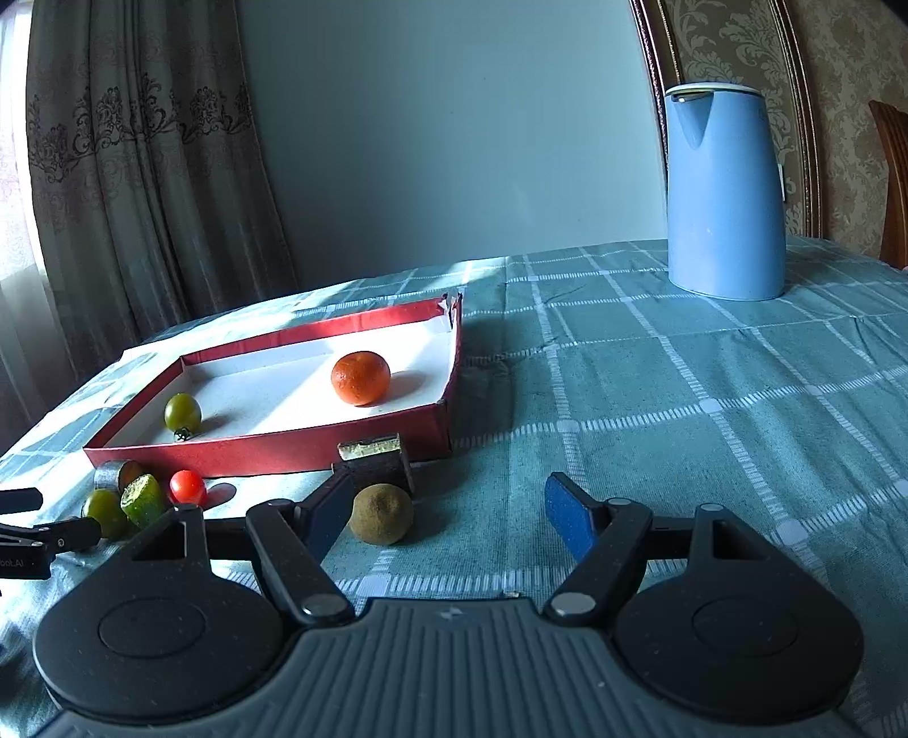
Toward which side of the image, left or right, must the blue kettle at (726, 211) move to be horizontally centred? Left
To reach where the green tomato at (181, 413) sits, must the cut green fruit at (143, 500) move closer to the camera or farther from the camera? Farther
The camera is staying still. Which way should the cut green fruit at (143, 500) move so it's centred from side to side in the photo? Right
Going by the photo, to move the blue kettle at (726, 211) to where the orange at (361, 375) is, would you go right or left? Left
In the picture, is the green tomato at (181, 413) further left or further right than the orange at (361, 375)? Left
